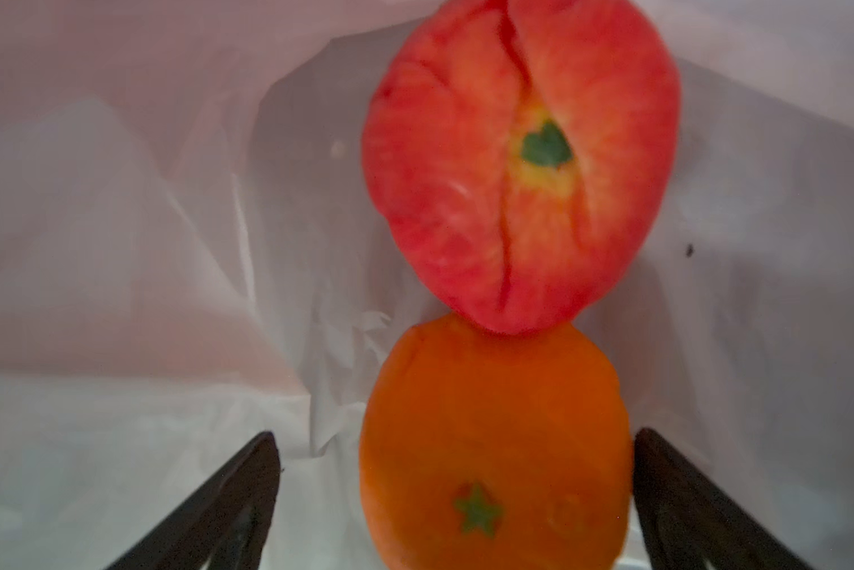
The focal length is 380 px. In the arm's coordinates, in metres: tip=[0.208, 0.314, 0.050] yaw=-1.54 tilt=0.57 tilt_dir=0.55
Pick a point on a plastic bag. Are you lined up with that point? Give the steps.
Plastic bag: pixel (835, 29)
Spot straight below the gripper: (452, 457)
Error right in the image: about 0.099 m
Error up in the image: about 0.107 m
Image right, in the arm's axes = (cos(yaw), sin(yaw)) = (cos(-1.54), sin(-1.54)) = (0.031, -1.000)
Image up, in the arm's axes = (-sin(yaw), cos(yaw)) = (1.000, 0.031)
Move = error right * image right + error up * image up = 0.099 * (0.031, -1.000) + 0.107 * (1.000, 0.031) = (0.110, -0.096) m
Target = tip + move = (0.208, 0.314) + (0.110, -0.096) = (0.318, 0.218) m
Length of the move = sqrt(0.110^2 + (-0.096)^2) = 0.146 m
Lined up (within 0.02 m)? 0.146 >= 0.02, so no
